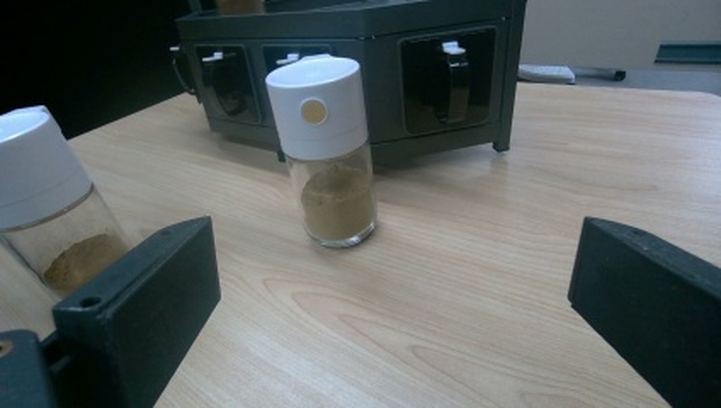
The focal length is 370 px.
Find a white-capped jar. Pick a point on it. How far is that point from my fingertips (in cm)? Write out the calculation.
Where the fingertips would meet: pixel (389, 225), depth ≈ 11.2 cm
White-capped jar: pixel (317, 85), depth ≈ 21.3 cm
Ahead = object depth - fingertip depth = 21.3 - 11.2 = 10.1 cm
Right of the fingertips ≈ -3.3 cm
Down from the fingertips ≈ -7.5 cm
Distance = √(ahead² + right² + down²) = √(10.1² + (-3.3)² + (-7.5)²) = 13.0 cm
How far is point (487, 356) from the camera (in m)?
0.204
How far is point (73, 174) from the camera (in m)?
0.231
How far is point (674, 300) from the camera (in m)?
0.069
